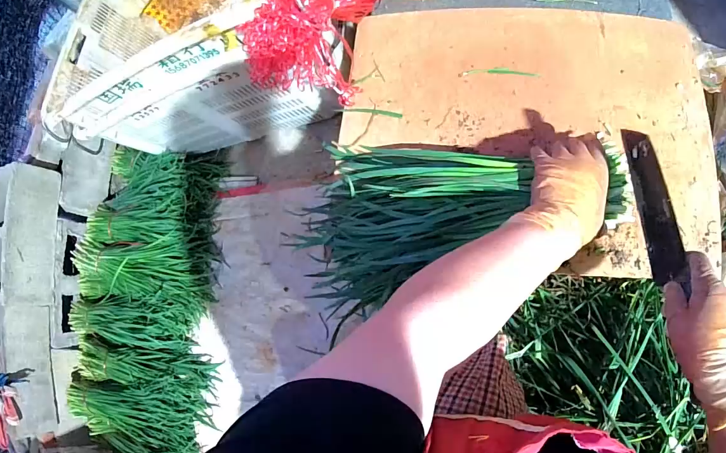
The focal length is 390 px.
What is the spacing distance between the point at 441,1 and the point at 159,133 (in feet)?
2.197

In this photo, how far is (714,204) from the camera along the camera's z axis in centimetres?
35.4

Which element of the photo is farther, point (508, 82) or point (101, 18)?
point (101, 18)

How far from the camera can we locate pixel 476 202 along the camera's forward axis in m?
0.401

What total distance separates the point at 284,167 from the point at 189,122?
0.251 meters

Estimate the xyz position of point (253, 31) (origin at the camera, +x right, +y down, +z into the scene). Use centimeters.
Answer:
(-15.1, -25.5, 45.6)

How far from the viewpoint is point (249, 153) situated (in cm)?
93.6

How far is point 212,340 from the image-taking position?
893mm

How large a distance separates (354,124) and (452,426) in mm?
450

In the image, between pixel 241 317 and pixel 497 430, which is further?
pixel 241 317

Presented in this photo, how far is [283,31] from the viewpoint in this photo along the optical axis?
17.08 inches

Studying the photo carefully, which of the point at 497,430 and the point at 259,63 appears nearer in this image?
the point at 497,430

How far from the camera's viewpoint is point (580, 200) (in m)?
0.330

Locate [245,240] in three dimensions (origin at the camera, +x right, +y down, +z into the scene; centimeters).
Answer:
(-28.0, 3.2, 89.8)

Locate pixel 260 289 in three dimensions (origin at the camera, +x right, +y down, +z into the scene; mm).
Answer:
(-236, 142, 863)

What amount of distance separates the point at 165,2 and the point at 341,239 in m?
0.874

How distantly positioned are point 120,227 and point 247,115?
0.484 metres

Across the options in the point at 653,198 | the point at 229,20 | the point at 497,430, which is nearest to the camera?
the point at 497,430

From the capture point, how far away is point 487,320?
26.5 cm

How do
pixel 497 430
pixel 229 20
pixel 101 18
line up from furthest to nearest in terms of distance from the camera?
pixel 101 18 → pixel 229 20 → pixel 497 430

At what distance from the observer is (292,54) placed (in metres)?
0.463

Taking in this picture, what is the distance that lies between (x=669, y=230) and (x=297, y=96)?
687 millimetres

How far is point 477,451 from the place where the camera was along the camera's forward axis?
202 mm
